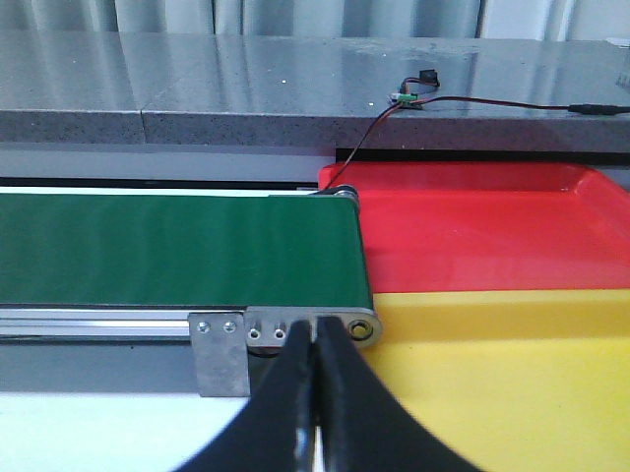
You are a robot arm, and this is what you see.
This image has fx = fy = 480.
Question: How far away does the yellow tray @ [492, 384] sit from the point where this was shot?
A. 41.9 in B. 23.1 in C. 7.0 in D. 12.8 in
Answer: D

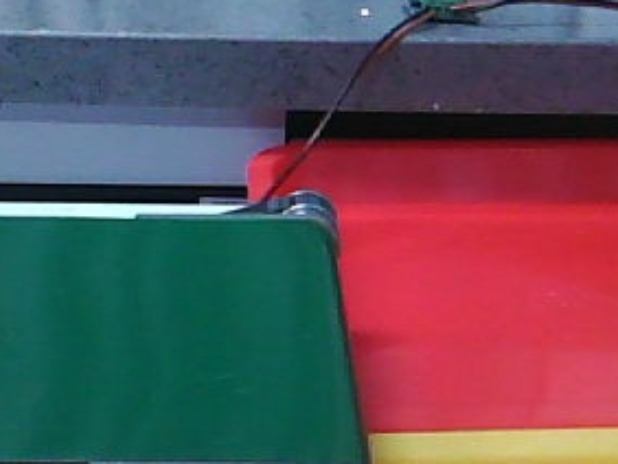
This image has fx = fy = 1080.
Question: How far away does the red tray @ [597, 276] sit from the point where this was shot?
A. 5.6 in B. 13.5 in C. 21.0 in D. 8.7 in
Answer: C

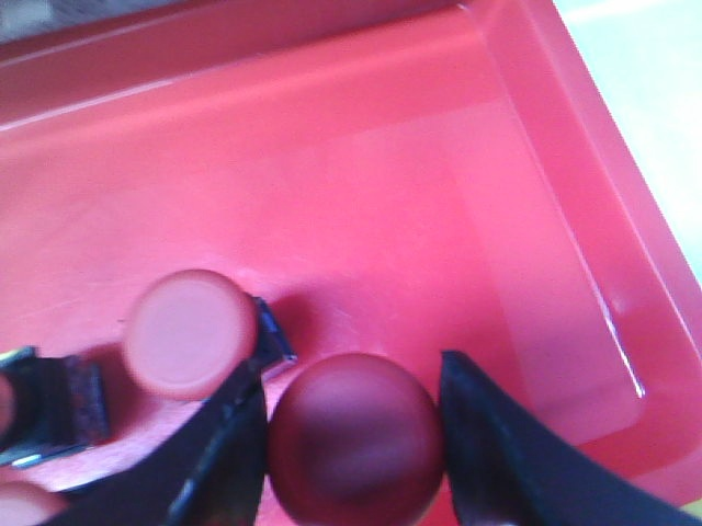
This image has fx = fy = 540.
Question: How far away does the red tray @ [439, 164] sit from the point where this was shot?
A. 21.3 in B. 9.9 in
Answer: B

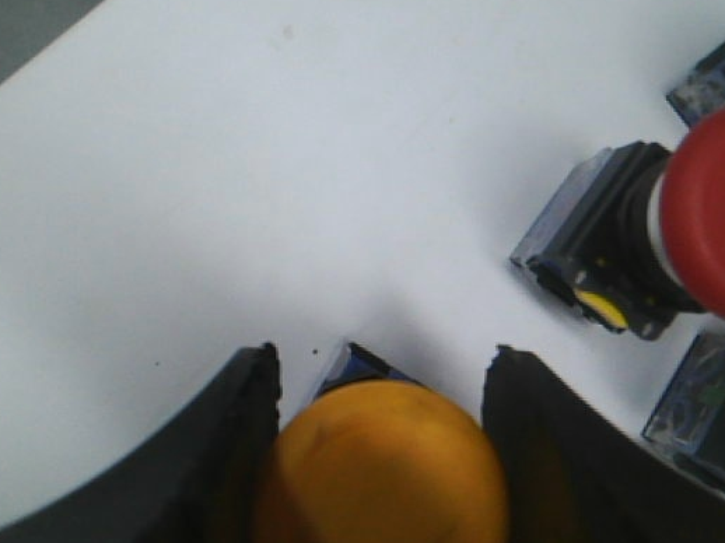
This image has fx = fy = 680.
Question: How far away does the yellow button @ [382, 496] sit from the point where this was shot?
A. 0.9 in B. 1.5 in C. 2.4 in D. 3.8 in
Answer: D

